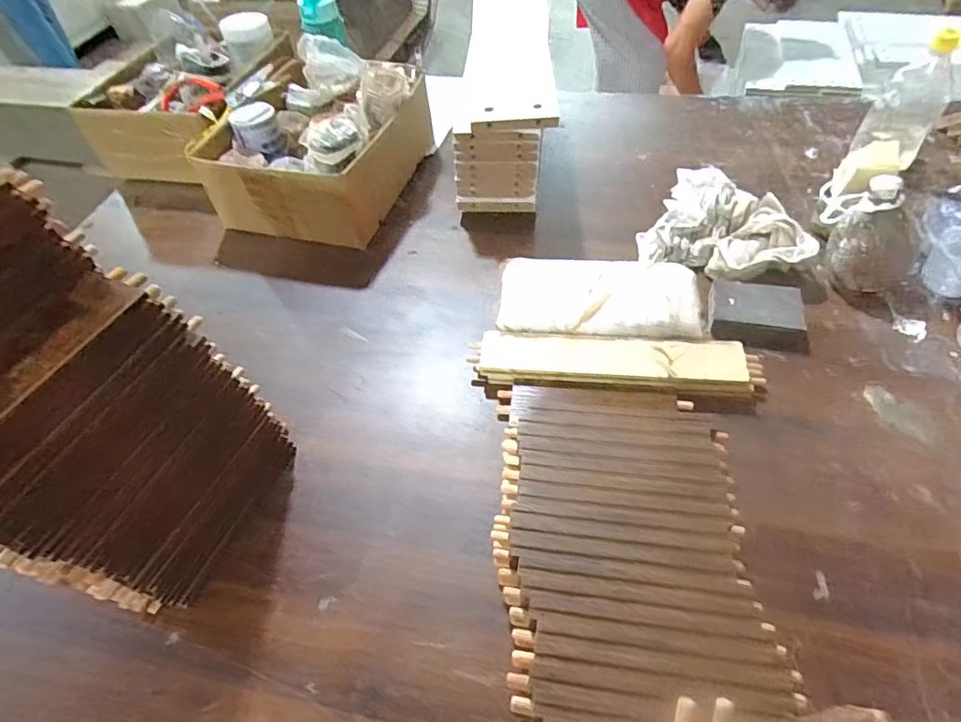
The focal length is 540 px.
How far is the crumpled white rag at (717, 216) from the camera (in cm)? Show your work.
Opposite edges: (659, 217), (817, 256)
True span: about 22.0 cm
Span in the image = sqrt((817 - 659)^2 + (256 - 217)^2) = 163 px
Depth = focal length * true span / span in the image = 540 * 22.0 / 163 = 72.9 cm
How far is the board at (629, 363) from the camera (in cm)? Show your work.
Opposite edges: (479, 355), (746, 367)
True span: about 29.7 cm
Span in the image = sqrt((746 - 479)^2 + (367 - 355)^2) = 267 px
Depth = focal length * true span / span in the image = 540 * 29.7 / 267 = 60.1 cm
